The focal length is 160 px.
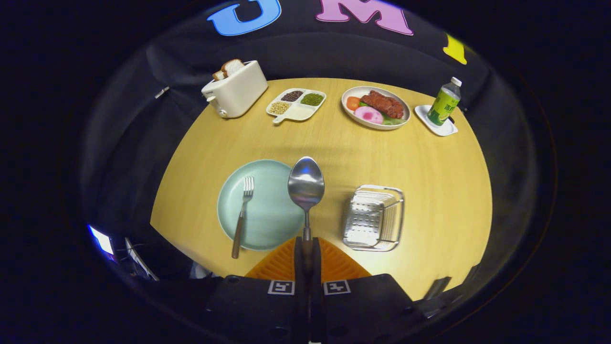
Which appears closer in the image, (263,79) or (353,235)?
(353,235)

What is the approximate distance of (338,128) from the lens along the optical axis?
37.1 cm

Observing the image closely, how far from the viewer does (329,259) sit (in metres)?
0.10

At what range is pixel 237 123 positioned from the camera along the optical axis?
0.45 m

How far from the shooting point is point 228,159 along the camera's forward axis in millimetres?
388

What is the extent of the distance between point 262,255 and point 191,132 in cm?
61.9

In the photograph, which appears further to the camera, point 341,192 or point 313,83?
point 313,83

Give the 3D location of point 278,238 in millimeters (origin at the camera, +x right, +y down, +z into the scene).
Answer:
(-60, 131, 272)

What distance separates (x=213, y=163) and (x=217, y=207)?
0.582ft

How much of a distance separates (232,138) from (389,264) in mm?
540

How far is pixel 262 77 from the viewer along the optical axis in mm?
445

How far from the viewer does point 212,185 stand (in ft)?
1.19

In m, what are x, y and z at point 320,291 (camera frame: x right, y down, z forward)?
(0.006, 0.069, 0.062)

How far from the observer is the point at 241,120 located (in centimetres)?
45.2

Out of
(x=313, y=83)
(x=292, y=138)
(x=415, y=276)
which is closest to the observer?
(x=415, y=276)

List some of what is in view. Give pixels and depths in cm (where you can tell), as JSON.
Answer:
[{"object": "spoon", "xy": [305, 187]}, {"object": "green-labelled bottle", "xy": [444, 101]}, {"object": "bench", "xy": [334, 153], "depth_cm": 34.2}, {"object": "fork", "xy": [242, 215], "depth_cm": 29.3}, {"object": "white toaster", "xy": [236, 91], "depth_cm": 36.9}, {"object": "plate", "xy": [268, 229], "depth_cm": 28.7}]

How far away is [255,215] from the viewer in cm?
30.6

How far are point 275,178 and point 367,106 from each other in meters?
0.33
